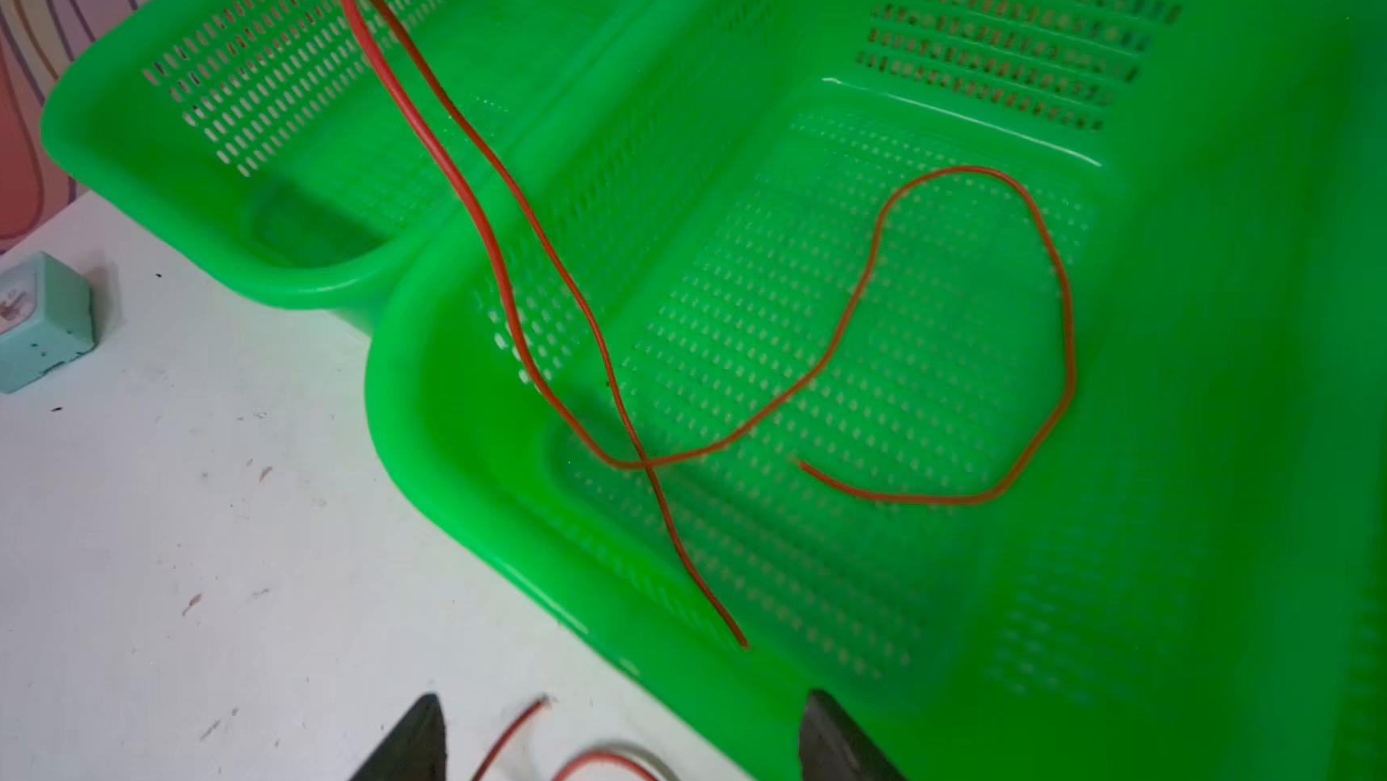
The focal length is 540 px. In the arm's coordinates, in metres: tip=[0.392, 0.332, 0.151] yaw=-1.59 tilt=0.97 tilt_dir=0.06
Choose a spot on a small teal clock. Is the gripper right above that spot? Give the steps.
Small teal clock: at (21, 328)
Spot straight below the gripper: (648, 722)
Gap right in the picture ≈ -0.348 m
Gap up in the picture ≈ 0.190 m
Picture right, in the arm's axes = (cos(yaw), sin(yaw)) = (cos(-1.59), sin(-1.59)) = (-0.019, -1.000)
Picture up, in the arm's axes = (-sin(yaw), cos(yaw)) = (1.000, -0.019)
Move = gap right · picture right + gap up · picture up = -0.348 · (-0.019, -1.000) + 0.190 · (1.000, -0.019) = (0.197, 0.344) m
New position = tip + move = (0.392, 0.332) + (0.197, 0.344) = (0.589, 0.676) m
Distance to move = √(0.197² + 0.344²) = 0.396 m
Lined up (within 0.02 m)? 0.396 ≥ 0.02, so no
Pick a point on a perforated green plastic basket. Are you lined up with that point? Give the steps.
Perforated green plastic basket: at (1122, 652)
Spot straight below the gripper: (648, 722)
Gap right in the picture ≈ 0.136 m
Gap up in the picture ≈ 0.014 m
Picture right, in the arm's axes = (cos(yaw), sin(yaw)) = (cos(-1.59), sin(-1.59)) = (-0.019, -1.000)
Picture up, in the arm's axes = (-sin(yaw), cos(yaw)) = (1.000, -0.019)
Move = gap right · picture right + gap up · picture up = 0.136 · (-0.019, -1.000) + 0.014 · (1.000, -0.019) = (0.011, -0.136) m
New position = tip + move = (0.392, 0.332) + (0.011, -0.136) = (0.403, 0.196) m
Distance to move = √(0.011² + (-0.136)²) = 0.136 m
Lined up (within 0.02 m)? 0.136 ≥ 0.02, so no
